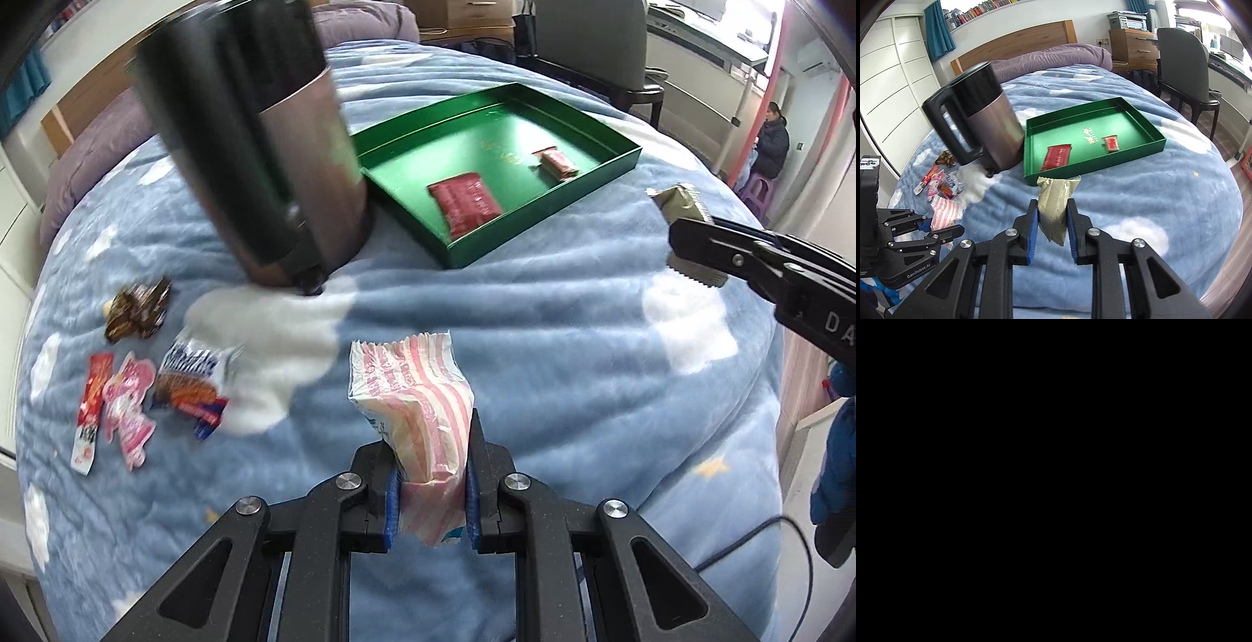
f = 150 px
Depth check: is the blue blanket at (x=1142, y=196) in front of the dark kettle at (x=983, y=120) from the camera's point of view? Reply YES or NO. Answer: YES
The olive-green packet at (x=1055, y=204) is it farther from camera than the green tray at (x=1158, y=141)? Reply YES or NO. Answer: NO
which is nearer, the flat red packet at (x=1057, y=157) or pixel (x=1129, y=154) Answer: That would be pixel (x=1129, y=154).
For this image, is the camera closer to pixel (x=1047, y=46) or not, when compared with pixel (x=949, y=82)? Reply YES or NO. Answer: NO
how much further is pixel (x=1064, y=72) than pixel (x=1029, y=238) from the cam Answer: 71.4 centimetres.
